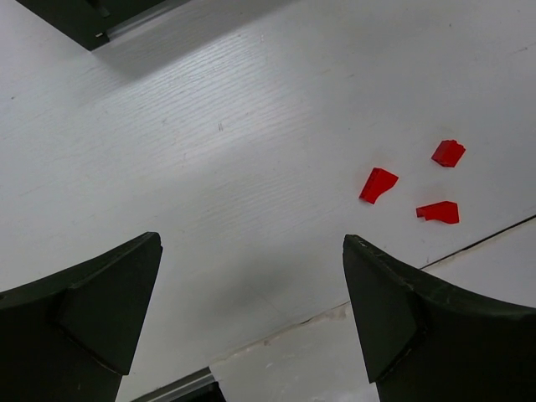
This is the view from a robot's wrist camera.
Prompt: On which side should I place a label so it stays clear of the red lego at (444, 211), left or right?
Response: left

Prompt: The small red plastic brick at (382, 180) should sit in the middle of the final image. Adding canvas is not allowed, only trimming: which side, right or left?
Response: left

